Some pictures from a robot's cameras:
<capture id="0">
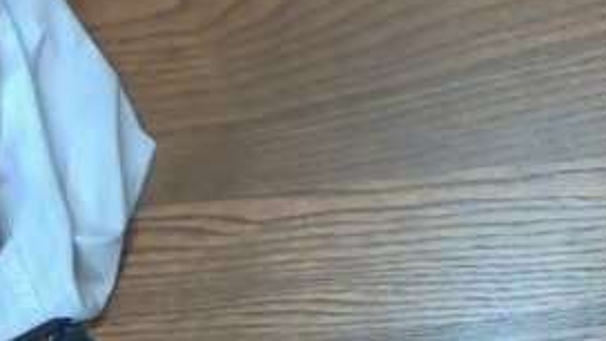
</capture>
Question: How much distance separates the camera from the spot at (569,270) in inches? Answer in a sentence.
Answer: The z-distance from the camera to the spot at (569,270) is 13.1 in.

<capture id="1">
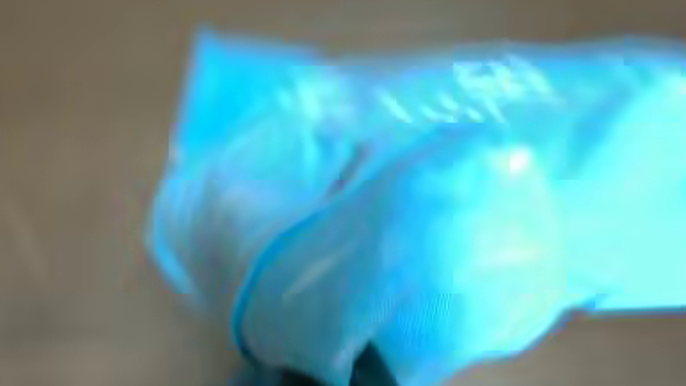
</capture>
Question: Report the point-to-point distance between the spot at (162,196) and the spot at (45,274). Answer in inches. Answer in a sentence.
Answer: The spot at (45,274) lies at a distance from the spot at (162,196) of about 3.8 in.

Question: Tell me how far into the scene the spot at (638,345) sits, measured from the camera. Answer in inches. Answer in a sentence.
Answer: The z-distance from the camera to the spot at (638,345) is 17.6 in.

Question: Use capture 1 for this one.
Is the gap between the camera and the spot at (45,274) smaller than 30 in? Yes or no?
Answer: yes

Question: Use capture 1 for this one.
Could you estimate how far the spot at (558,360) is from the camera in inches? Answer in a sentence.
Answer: The picture puts the spot at (558,360) at a depth of 17.3 in.

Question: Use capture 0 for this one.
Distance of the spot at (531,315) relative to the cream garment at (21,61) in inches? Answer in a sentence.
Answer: The spot at (531,315) lies at a distance from the cream garment at (21,61) of about 10.2 in.

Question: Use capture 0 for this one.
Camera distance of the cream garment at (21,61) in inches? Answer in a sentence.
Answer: Along the camera's viewing axis, the cream garment at (21,61) is 13.8 in out.

